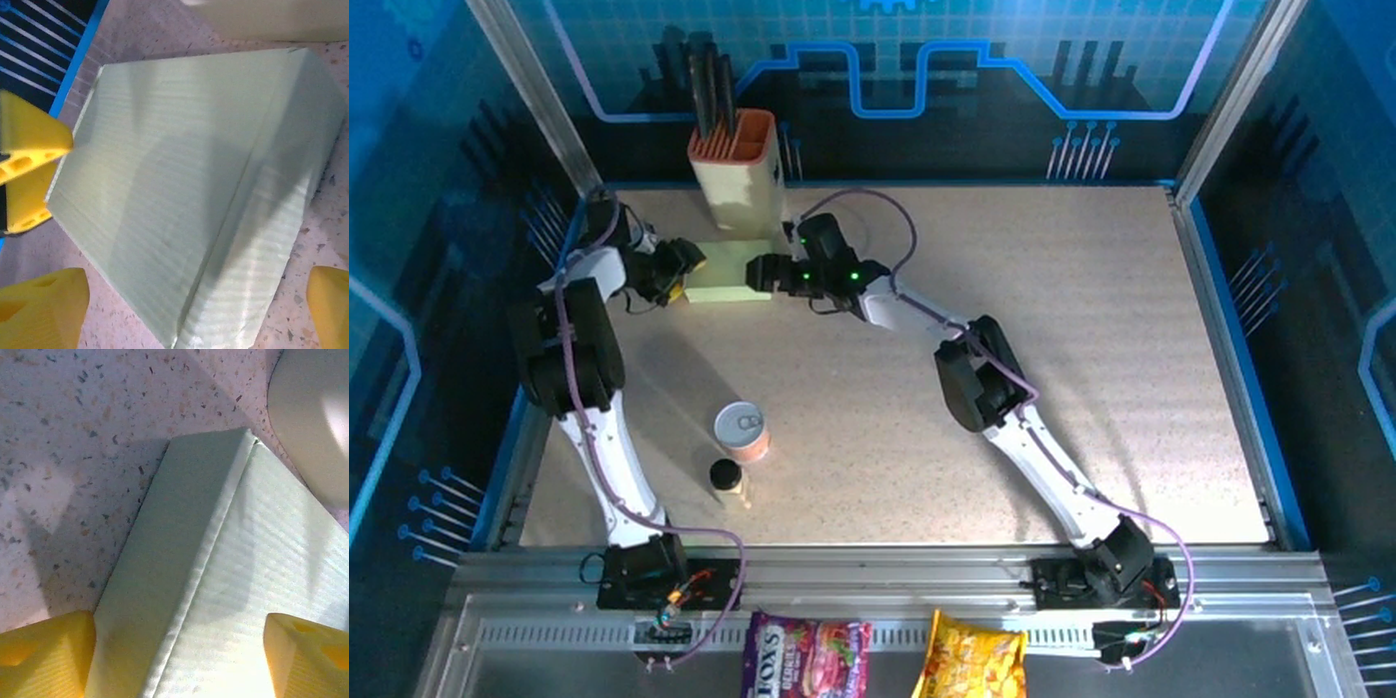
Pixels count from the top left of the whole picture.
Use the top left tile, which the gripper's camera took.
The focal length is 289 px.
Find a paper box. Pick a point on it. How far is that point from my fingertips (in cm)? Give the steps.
Where the fingertips would meet: pixel (197, 282), depth ≈ 9.3 cm
Paper box: pixel (178, 187), depth ≈ 10.3 cm
Forward = object depth − fingertip depth = 10.3 − 9.3 = 1.0 cm
Right of the fingertips ≈ -0.7 cm
Down from the fingertips ≈ -3.0 cm
Straight-line distance = √(forward² + right² + down²) = √(1.0² + (-0.7)² + (-3.0)²) = 3.2 cm
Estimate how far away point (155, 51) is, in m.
0.237
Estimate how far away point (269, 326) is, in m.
0.110
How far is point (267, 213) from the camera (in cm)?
9.1
